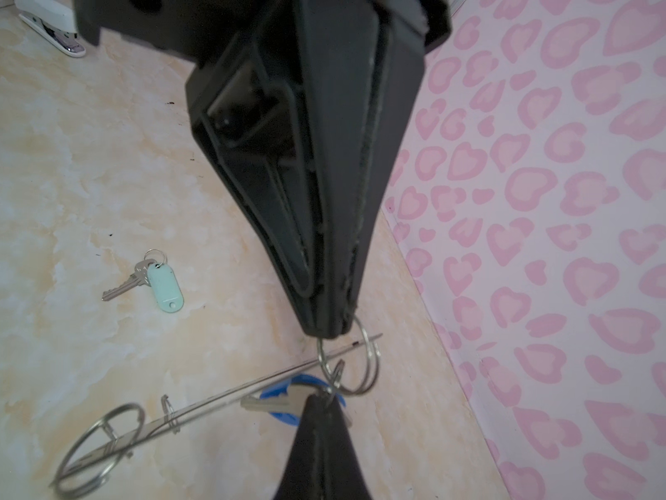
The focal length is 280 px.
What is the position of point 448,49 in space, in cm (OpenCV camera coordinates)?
(24.7, -40.2, 61.7)

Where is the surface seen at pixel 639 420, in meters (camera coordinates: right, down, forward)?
(0.398, 0.207, 0.382)

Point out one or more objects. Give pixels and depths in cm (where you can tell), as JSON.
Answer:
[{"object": "blue tag", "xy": [286, 419]}, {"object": "mint green tag", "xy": [165, 281], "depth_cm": 26.0}]

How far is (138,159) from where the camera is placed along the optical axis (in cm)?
30.9

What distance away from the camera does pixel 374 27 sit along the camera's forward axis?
0.206ft

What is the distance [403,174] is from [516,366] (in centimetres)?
41.8

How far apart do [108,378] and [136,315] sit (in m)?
0.049

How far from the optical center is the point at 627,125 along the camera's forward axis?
1.370 feet

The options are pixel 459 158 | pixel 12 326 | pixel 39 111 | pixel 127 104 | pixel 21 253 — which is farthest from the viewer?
pixel 459 158

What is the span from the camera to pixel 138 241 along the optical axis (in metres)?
0.264

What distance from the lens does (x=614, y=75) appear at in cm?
43.2

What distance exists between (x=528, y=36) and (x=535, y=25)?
0.054 feet

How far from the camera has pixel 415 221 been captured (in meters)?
0.635

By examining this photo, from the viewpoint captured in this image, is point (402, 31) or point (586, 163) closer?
point (402, 31)

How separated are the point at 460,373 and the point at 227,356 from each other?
1.486 ft

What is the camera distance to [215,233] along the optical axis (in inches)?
12.89

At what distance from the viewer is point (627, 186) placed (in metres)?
0.411

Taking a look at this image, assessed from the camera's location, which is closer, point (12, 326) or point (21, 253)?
point (12, 326)
